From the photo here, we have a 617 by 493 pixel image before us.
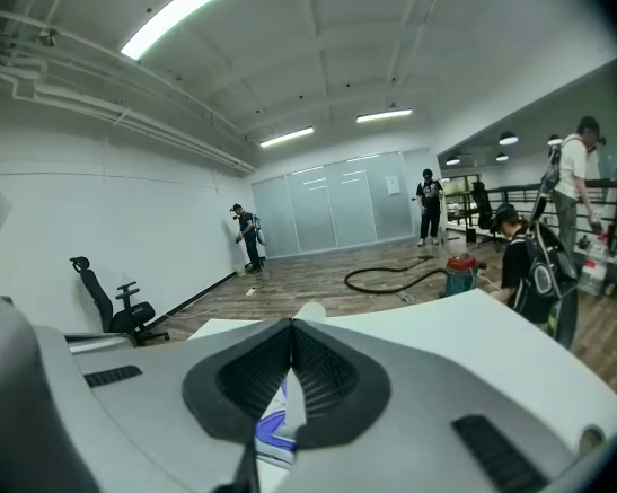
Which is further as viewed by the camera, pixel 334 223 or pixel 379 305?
pixel 334 223

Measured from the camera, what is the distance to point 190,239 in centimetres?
262.0

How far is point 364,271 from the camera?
2.682m

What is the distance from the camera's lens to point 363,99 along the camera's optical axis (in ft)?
10.441

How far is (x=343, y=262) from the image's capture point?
338.2 cm

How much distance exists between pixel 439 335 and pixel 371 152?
15.483 ft

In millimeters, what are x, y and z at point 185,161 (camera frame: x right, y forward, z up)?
(-2384, 2621, 1659)

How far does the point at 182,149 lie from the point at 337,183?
3.702 metres

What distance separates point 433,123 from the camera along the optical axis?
10.757ft

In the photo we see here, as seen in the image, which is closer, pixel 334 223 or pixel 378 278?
pixel 378 278

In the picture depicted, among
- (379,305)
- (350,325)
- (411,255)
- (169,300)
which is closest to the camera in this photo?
(350,325)

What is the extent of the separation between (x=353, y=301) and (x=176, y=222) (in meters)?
2.951

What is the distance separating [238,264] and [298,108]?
3840 mm

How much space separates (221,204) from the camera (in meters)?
3.565

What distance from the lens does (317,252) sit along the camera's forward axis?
4725 millimetres

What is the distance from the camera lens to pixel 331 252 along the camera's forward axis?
4465mm

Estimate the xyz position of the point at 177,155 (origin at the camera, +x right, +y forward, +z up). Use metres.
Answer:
(-2.448, 2.434, 1.731)

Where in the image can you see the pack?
(274, 428)
